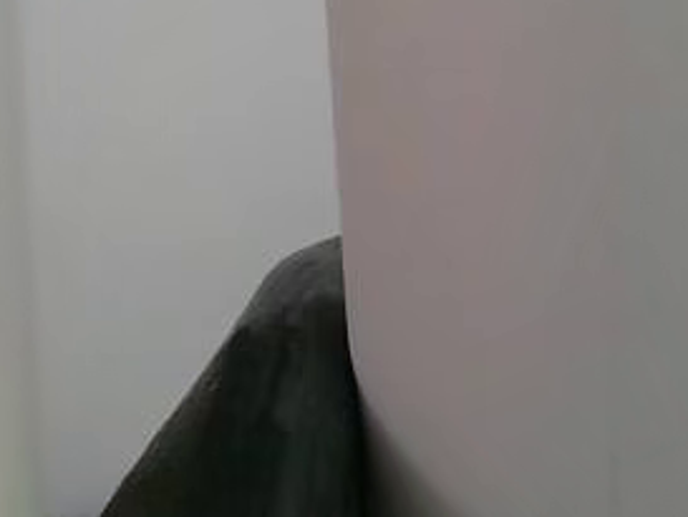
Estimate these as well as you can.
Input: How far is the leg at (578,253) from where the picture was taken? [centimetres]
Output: ~5.8 cm
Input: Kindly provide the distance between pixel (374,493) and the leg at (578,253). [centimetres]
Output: ~2.3 cm
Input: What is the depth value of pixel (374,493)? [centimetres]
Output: ~7.0 cm
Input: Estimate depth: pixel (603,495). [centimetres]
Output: ~6.1 cm
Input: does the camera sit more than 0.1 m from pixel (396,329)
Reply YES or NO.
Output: NO
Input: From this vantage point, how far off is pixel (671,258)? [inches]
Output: ~2.3 in
